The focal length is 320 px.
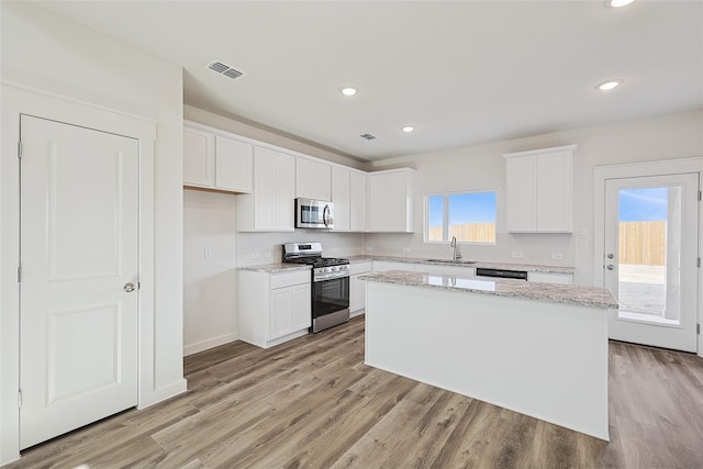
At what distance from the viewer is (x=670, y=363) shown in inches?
131

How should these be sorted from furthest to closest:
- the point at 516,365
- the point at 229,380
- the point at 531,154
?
the point at 531,154
the point at 229,380
the point at 516,365

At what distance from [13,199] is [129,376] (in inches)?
55.0

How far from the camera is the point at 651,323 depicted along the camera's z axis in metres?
3.79

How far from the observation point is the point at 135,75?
2424mm

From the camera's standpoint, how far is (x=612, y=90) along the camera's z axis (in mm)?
3094

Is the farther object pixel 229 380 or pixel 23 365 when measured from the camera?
pixel 229 380

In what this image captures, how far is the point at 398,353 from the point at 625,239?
10.5ft

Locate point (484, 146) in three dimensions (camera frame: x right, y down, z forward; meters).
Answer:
(2.06, -1.36, 4.99)

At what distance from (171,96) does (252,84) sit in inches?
28.1

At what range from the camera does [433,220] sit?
5.60 metres

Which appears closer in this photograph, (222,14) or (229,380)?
(222,14)

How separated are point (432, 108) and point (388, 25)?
5.12 feet

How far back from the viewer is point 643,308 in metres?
3.85

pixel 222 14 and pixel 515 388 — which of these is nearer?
pixel 222 14

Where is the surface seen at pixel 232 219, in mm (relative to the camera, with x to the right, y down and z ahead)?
(-1460, -188, 3949)

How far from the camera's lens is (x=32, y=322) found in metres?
1.98

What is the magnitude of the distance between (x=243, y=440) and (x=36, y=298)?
5.14ft

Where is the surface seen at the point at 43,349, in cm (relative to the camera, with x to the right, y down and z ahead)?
(-193, 72, 202)

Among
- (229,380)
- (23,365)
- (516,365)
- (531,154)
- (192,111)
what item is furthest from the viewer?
(531,154)

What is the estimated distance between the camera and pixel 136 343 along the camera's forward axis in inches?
95.7

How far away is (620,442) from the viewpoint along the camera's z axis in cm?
207

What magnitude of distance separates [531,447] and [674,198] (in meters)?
3.53
